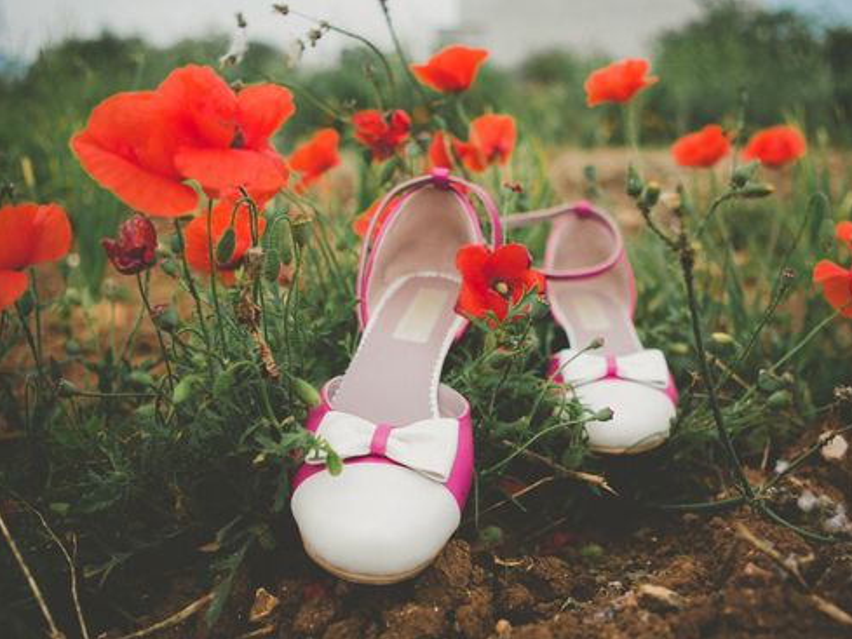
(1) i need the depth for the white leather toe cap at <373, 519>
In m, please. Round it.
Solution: approx. 0.34 meters
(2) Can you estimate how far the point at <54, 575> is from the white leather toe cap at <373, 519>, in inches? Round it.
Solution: approx. 7 inches
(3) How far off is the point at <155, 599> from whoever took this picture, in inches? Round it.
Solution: approx. 15 inches
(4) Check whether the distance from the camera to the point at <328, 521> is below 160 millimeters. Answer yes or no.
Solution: no
